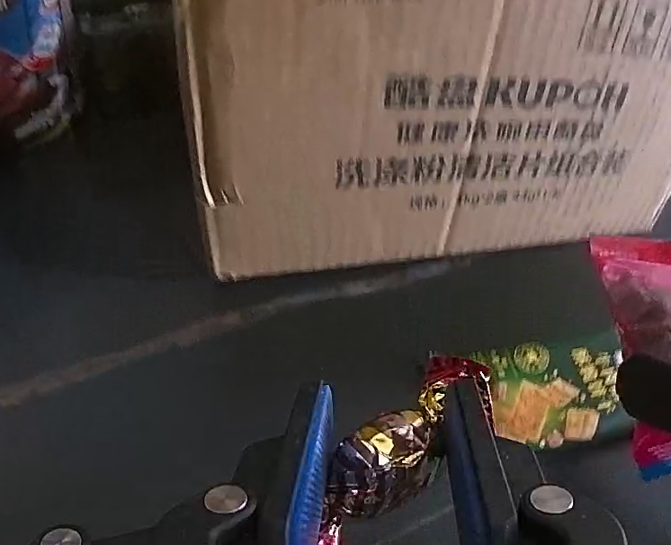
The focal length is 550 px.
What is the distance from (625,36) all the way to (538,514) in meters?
0.180

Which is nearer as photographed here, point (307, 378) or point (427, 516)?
point (427, 516)

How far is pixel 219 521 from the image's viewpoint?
75 mm

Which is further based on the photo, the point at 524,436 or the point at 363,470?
the point at 524,436

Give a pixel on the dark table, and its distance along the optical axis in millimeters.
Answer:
(33, 365), 203 millimeters

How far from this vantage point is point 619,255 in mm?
151

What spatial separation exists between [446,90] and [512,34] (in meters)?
0.031

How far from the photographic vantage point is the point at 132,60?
309 mm

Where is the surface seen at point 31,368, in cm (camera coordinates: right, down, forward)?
(-12.6, 4.0, 20.2)

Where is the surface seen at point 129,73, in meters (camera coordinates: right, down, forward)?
(-0.131, -0.123, 0.315)

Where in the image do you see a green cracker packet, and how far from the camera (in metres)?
[546,392], 0.189 metres

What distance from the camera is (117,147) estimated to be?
12.25 inches

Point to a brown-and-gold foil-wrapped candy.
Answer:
[380, 460]

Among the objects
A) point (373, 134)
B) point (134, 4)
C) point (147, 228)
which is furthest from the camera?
point (134, 4)

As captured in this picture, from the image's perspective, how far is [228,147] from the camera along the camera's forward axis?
0.185 metres

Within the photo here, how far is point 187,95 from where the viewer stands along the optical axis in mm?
171

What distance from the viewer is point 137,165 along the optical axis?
299 mm

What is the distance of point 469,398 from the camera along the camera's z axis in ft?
0.354

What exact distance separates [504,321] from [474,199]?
0.054m

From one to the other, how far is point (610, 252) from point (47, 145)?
12.62 inches
